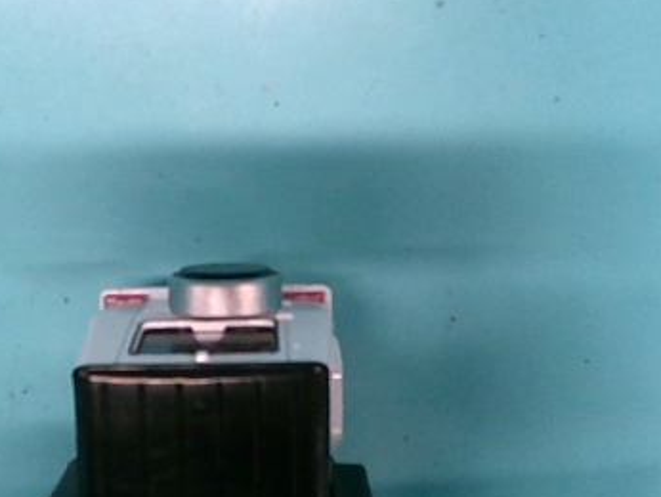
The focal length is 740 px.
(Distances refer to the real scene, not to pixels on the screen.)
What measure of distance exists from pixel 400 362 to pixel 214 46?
9.1 cm

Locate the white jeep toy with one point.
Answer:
(209, 348)

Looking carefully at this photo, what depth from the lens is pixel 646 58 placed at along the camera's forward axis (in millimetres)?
181

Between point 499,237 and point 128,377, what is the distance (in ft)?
0.34

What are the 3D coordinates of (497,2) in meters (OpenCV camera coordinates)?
(0.038, -0.057, 0.174)

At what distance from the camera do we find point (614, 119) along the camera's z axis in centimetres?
18.4

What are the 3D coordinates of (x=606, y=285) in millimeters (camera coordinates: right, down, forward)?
(70, 9, 194)

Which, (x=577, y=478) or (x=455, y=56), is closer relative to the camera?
(x=455, y=56)

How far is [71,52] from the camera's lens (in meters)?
0.17

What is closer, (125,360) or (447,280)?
(125,360)

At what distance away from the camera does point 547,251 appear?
190 millimetres

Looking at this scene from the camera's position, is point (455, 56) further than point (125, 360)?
Yes

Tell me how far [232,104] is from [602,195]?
0.09 m

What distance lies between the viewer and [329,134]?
177 millimetres

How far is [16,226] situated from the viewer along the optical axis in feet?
0.57

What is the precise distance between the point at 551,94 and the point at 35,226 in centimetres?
12.8

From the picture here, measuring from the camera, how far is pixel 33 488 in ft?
0.62

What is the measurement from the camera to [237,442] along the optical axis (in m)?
0.12
